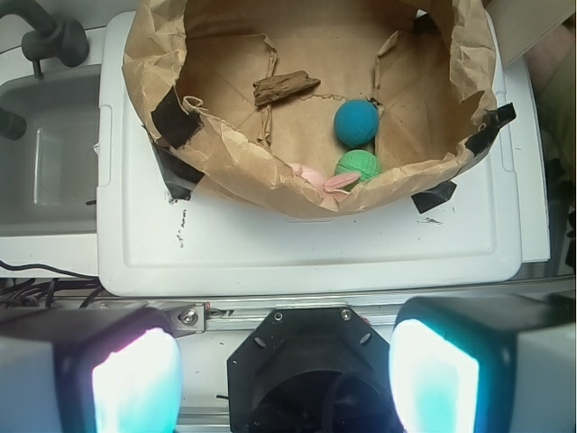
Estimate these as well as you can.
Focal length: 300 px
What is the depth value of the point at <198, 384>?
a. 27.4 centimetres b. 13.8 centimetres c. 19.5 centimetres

a.

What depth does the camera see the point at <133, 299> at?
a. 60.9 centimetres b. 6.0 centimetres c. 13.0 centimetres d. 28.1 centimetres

d.

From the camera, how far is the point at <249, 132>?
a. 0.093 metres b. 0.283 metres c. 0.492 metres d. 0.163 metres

b.

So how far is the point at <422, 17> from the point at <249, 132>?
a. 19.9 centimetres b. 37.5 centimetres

a.

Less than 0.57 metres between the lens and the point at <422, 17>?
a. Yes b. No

a.

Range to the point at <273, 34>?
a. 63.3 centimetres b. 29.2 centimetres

b.

